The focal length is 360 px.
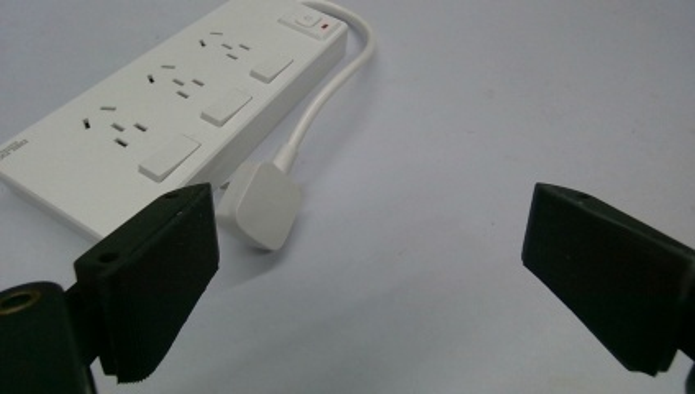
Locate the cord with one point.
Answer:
(327,89)

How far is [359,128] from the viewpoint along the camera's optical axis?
0.24 metres

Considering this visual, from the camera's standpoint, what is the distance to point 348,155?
0.23 m

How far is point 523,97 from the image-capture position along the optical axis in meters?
0.28

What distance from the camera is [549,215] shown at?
0.09m

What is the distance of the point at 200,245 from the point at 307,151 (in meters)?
0.14

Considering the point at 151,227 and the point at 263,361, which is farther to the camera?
the point at 263,361

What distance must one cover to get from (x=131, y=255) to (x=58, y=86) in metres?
0.23

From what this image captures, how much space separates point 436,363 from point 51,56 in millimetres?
306

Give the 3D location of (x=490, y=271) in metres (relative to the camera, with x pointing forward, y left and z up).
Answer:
(0.193, -0.078, -0.040)

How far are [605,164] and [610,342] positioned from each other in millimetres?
222

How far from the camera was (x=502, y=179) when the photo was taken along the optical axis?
231mm

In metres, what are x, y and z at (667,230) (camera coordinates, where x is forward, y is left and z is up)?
(0.225, -0.204, -0.021)

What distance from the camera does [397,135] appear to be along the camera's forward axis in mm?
240

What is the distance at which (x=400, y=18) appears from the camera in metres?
0.32

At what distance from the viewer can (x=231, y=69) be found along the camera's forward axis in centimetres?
21.9

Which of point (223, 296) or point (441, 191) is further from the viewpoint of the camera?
point (441, 191)

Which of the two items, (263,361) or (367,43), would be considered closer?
(263,361)
